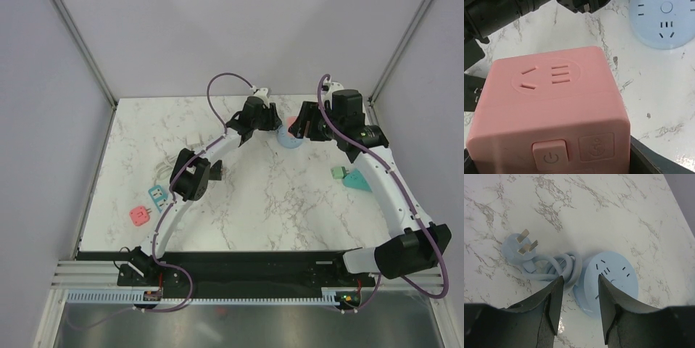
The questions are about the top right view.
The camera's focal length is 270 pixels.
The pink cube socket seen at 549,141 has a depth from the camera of 0.097m.
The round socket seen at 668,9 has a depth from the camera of 0.371m.
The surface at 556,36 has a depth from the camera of 0.449m.
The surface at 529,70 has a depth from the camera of 0.129m.
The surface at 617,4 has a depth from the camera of 0.424m.
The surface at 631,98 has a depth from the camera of 0.401m.
